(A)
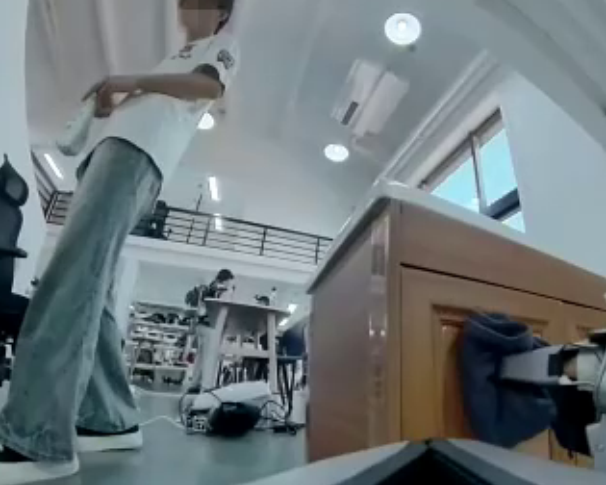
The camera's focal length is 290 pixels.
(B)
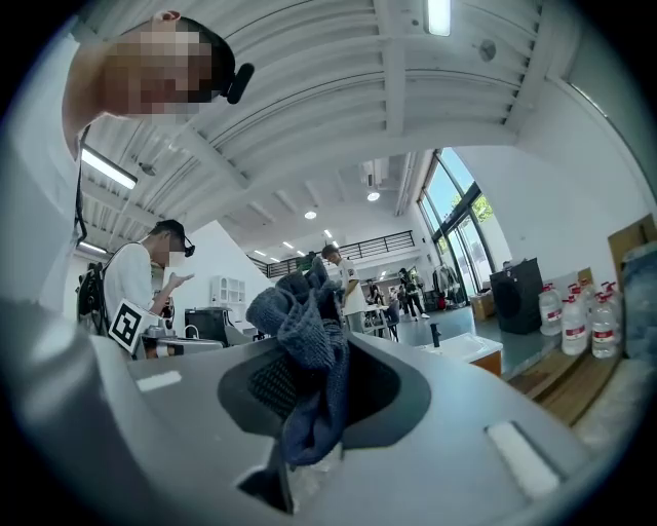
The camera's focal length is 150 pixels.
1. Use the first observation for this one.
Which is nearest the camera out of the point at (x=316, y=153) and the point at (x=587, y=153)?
the point at (x=587, y=153)
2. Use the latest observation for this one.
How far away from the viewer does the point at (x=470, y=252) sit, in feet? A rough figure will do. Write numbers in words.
eleven feet
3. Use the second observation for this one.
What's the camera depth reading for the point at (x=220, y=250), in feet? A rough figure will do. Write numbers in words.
twelve feet
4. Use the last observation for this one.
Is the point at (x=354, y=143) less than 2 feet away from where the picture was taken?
no
